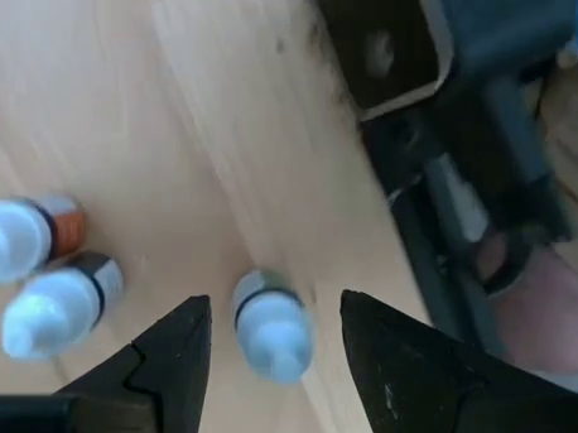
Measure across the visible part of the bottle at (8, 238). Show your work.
Real span ~ 1.9 cm
Endpoints: (4, 199), (13, 281)
Apparent span = sqrt((13 - 4)**2 + (281 - 199)**2) = 82 px
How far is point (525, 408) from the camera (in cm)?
4.8
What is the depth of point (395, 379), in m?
0.08
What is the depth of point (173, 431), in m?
0.07
